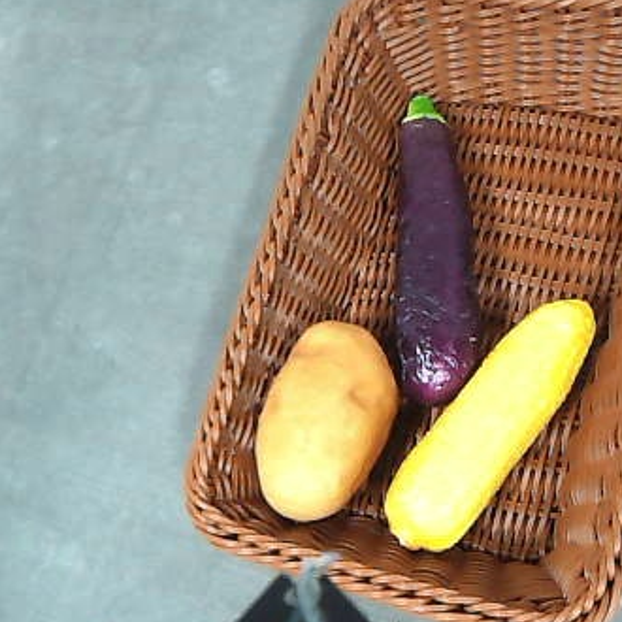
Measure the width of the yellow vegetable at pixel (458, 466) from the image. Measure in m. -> 0.037 m
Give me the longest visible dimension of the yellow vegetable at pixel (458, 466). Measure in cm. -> 13.2 cm
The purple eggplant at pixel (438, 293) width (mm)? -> 33 mm
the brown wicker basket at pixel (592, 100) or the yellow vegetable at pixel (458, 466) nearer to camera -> the yellow vegetable
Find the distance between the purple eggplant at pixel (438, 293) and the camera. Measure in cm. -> 38.5 cm
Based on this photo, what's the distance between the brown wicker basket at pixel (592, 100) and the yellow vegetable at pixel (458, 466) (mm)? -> 203 mm
